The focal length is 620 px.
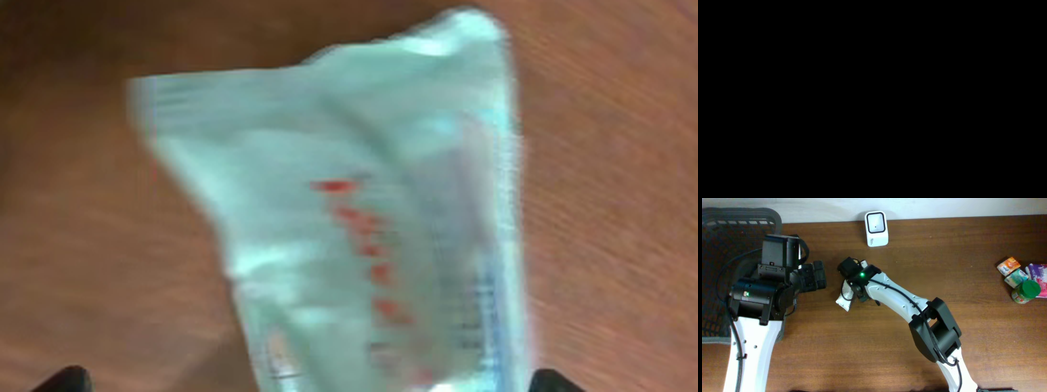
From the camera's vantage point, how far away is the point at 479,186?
142 millimetres

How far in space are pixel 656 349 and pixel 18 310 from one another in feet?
0.55

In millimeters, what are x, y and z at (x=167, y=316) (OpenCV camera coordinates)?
(-39, 26, 133)

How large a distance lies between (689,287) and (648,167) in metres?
0.04

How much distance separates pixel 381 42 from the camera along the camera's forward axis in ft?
0.46

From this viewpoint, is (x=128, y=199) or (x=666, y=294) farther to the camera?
(x=666, y=294)

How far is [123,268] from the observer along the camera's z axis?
0.13 m

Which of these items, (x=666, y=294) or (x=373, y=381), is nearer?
(x=373, y=381)

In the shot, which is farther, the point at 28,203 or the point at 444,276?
the point at 444,276

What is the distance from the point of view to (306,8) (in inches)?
5.27

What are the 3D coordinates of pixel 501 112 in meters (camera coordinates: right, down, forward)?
(0.036, -0.020, 0.149)

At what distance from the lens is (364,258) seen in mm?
139

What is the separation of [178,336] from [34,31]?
6.9cm

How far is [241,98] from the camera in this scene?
129mm

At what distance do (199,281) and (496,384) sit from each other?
7.3 cm

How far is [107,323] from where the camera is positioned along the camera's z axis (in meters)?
0.13

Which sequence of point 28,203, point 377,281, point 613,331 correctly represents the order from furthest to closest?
1. point 613,331
2. point 377,281
3. point 28,203

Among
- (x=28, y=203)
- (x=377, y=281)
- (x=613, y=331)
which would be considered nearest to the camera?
(x=28, y=203)

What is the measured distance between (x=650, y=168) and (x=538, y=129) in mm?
39

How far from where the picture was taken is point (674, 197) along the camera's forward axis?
178 mm

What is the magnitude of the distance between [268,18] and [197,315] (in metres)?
0.07

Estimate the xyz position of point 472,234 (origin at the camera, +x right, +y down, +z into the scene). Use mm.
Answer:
(28, 9, 143)

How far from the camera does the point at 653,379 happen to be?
0.18 m
